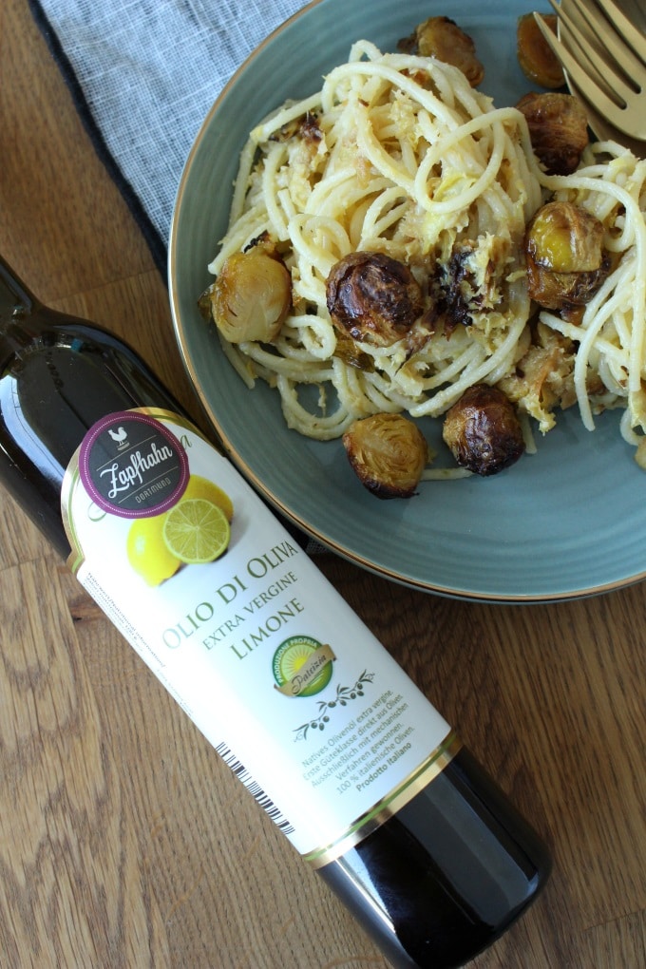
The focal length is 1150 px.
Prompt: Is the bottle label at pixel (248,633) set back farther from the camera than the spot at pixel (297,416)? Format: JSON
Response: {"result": false}

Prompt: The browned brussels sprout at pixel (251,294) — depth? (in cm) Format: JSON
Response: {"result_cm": 35.6}

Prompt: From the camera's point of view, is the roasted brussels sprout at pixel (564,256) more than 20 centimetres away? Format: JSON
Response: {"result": true}

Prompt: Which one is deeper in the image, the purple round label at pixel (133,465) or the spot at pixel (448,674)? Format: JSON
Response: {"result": "spot at pixel (448,674)"}

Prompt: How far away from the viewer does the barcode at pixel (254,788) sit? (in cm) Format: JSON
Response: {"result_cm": 32.6}

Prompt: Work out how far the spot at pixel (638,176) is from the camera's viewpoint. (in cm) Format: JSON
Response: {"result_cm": 35.8}

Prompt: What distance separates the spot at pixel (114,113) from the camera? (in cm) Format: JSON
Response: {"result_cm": 39.7}

